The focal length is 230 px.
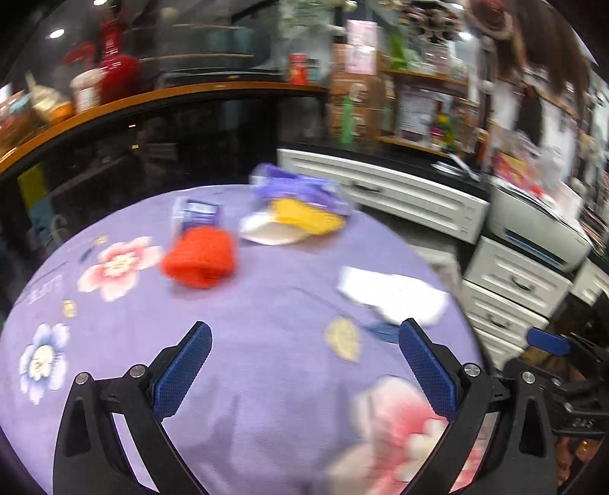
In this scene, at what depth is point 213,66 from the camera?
0.583 meters

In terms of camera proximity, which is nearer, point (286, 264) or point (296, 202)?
point (286, 264)

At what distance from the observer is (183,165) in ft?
4.791

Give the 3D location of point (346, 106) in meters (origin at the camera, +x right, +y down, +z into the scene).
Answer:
(0.159, -0.577, 0.759)

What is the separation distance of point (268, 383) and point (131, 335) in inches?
6.22

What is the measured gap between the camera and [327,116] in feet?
3.228

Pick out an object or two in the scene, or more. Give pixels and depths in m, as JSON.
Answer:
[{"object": "small blue-labelled container", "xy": [196, 213], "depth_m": 0.266}, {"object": "round table", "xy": [267, 381], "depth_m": 0.167}, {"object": "purple wrapper", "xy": [297, 186], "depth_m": 0.332}]

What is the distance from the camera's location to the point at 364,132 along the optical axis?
884 mm

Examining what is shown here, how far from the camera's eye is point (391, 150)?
0.773 meters

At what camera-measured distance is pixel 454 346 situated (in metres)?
0.186

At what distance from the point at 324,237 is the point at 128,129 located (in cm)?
238.9

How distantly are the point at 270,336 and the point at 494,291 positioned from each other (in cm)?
78.9

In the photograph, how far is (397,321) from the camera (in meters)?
0.207

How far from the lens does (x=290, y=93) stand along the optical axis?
3.019 ft

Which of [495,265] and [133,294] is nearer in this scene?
[133,294]

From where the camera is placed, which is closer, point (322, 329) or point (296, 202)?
point (322, 329)

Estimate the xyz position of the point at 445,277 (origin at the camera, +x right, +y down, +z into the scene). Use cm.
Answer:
(46.6, 7.2, 67.2)

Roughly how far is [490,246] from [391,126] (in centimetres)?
62.3
